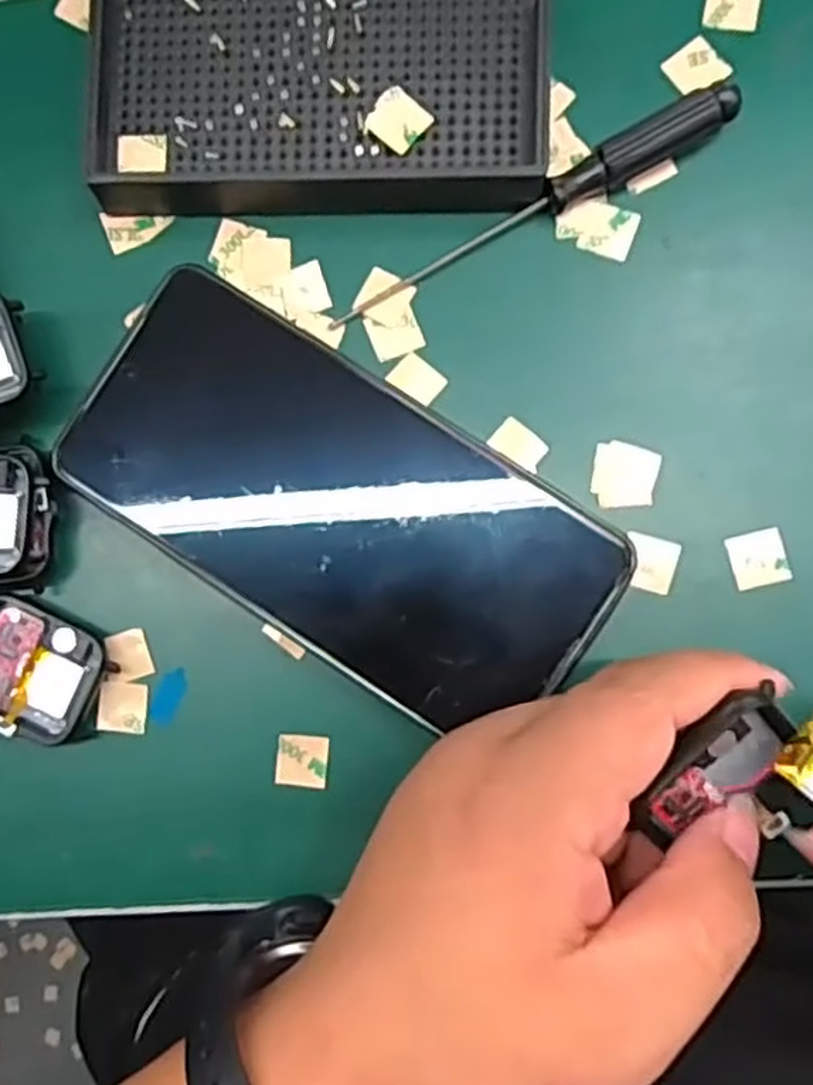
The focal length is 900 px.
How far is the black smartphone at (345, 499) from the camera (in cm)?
26.9
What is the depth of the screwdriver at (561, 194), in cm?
26.8
